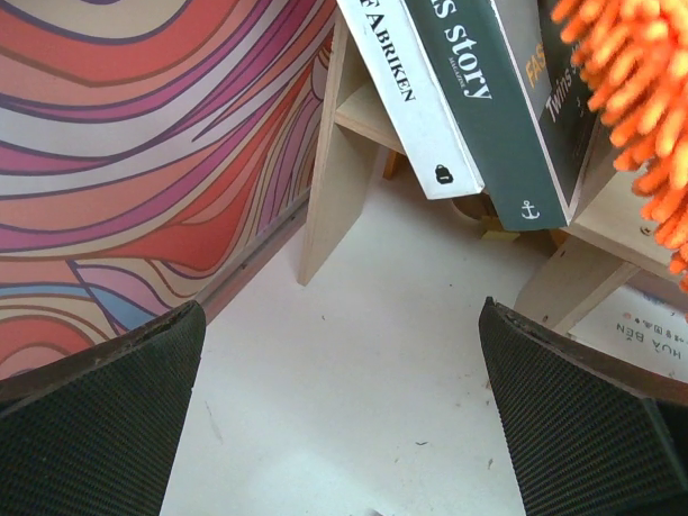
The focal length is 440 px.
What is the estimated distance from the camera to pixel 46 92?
10.52 inches

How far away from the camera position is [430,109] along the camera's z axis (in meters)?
0.247

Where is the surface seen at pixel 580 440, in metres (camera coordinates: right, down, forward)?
(0.046, 0.036, 0.085)

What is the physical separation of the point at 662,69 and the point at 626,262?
15.9cm

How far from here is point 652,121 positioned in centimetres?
18.2

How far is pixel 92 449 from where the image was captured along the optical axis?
0.084 m

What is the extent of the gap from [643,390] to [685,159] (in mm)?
149

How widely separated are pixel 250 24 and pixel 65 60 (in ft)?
0.582

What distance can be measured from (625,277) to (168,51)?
0.374m

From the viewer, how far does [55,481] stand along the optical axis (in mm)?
73

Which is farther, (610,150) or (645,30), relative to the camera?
(610,150)

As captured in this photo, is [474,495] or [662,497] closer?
[662,497]

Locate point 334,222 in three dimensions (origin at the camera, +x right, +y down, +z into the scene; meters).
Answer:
(-0.011, -0.041, 0.505)

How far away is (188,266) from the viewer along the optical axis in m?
0.513

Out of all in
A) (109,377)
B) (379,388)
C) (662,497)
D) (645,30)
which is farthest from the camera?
(379,388)

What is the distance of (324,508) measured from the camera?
0.395m

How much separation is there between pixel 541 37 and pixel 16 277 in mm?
379

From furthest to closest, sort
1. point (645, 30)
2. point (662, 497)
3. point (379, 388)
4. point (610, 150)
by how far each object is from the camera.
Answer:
1. point (379, 388)
2. point (610, 150)
3. point (645, 30)
4. point (662, 497)

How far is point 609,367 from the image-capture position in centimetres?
8.8

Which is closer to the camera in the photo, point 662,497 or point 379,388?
point 662,497

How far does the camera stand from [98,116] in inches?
12.11

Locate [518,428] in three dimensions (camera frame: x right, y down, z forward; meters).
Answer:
(0.046, 0.045, 0.116)

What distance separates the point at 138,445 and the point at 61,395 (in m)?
0.034
